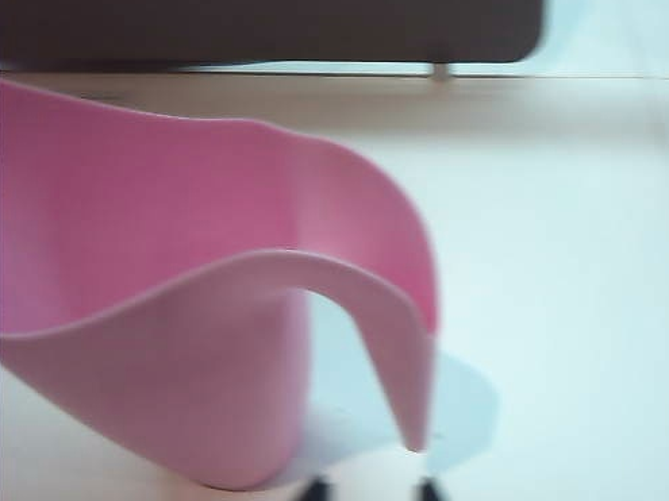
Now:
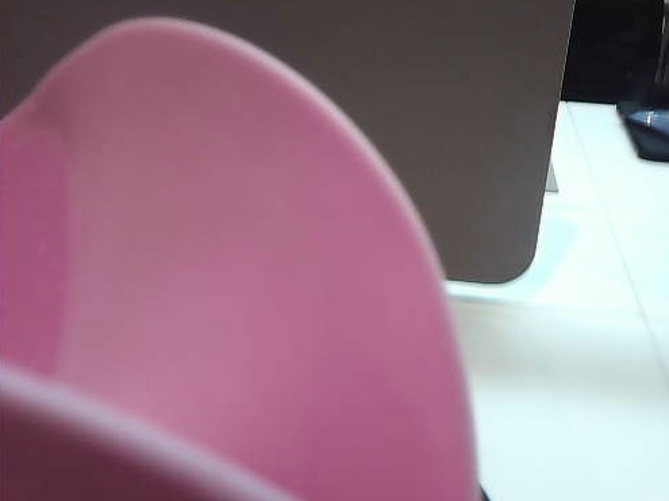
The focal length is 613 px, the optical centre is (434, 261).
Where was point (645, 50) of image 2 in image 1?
out of view
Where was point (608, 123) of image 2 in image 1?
out of view
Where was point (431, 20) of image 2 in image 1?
out of view
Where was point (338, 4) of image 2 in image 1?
out of view
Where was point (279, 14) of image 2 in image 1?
out of view
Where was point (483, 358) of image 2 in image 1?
[510, 128]
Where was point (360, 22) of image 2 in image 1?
out of view
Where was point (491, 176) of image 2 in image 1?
out of view
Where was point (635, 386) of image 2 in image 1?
[634, 137]
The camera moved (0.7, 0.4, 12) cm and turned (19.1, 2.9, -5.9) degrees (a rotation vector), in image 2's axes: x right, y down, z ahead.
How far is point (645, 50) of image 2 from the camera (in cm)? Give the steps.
Match in image 1: out of view, so can't triangulate
Depth ≈ 244.8 cm
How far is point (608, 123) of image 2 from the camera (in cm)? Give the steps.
Match in image 1: out of view, so can't triangulate
Depth ≈ 103.6 cm
